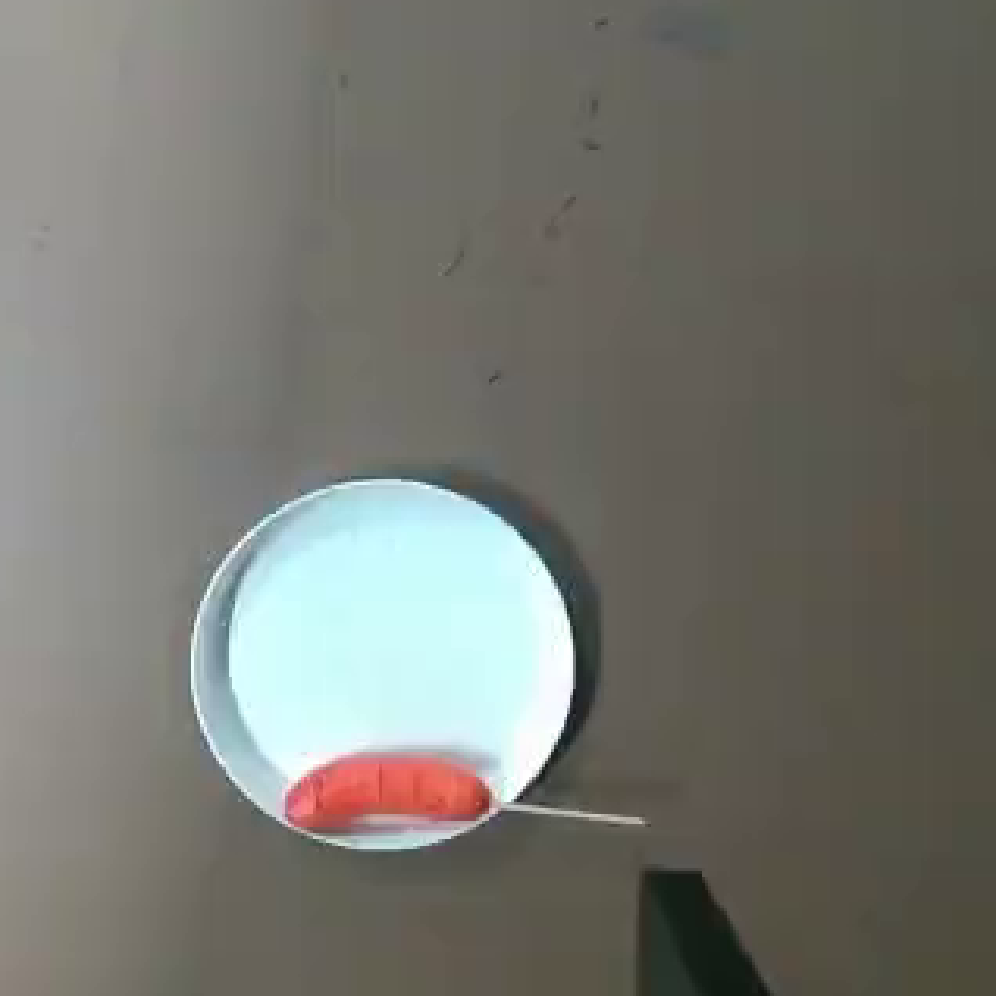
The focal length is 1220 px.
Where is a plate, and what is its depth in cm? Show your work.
Position in the image: (383, 615)
Opposite edges: (193, 672), (569, 622)
Span in the image = √((569 − 193)² + (672 − 622)²) = 379 px
True span ≈ 18.3 cm
Distance from the camera = focal length × true span / span in the image = 1220 × 18.3 / 379 = 58.9 cm
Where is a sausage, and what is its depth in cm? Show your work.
Position in the image: (355, 787)
Opposite edges: (287, 798), (484, 780)
Span in the image = √((484 − 287)² + (798 − 780)²) = 198 px
True span ≈ 9.5 cm
Distance from the camera = focal length × true span / span in the image = 1220 × 9.5 / 198 = 58.5 cm
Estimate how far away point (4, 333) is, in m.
0.581
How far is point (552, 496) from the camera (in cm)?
59.0
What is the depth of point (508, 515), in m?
0.591
